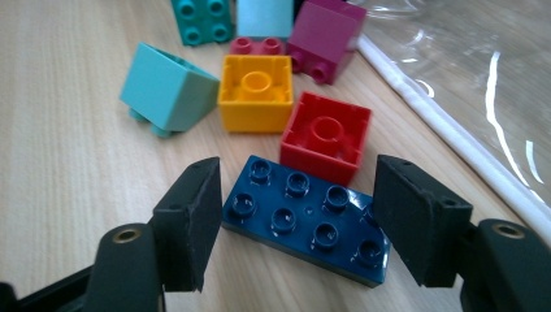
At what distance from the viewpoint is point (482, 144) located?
14.1 cm

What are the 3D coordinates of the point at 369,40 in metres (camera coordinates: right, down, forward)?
(0.060, -0.072, 0.177)

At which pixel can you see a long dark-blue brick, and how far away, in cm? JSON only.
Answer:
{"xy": [306, 220], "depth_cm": 10.9}

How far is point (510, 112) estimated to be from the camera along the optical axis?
15.3cm

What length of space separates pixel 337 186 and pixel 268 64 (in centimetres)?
6.6

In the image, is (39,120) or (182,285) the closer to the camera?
(182,285)

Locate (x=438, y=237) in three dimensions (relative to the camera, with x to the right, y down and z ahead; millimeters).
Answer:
(37, 19, 64)

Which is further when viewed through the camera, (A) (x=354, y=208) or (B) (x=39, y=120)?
(B) (x=39, y=120)

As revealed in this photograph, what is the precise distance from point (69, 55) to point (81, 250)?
4.86 inches

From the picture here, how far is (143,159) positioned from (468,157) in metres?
0.152

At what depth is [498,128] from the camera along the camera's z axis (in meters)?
0.147

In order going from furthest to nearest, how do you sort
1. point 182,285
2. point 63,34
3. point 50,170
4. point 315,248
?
point 63,34 → point 50,170 → point 315,248 → point 182,285

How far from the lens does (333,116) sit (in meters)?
0.127

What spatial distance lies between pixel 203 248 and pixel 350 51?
129mm

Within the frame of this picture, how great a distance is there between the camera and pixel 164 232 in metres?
0.062

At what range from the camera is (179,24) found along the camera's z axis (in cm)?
16.2

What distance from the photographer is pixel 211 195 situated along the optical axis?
0.259 feet

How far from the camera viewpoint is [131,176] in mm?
125
